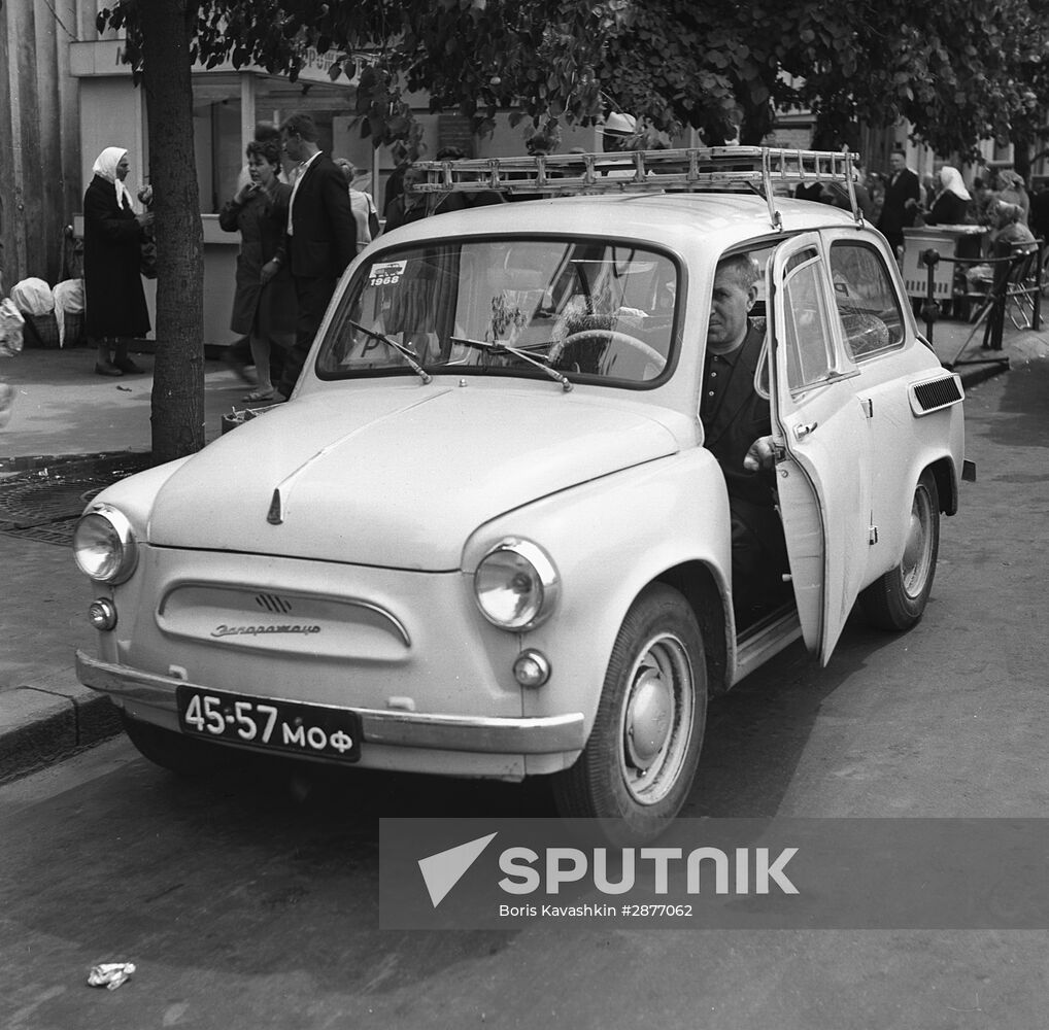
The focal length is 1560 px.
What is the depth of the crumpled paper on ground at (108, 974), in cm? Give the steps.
Edge pixels: (87, 977), (133, 975)
Real size ~ 10.9 cm
Size in pixels = sqrt((133 - 87)**2 + (977 - 975)**2) = 46 px
Depth = focal length * real size / size in pixels = 1560 * 10.9 / 46 = 369.7 cm
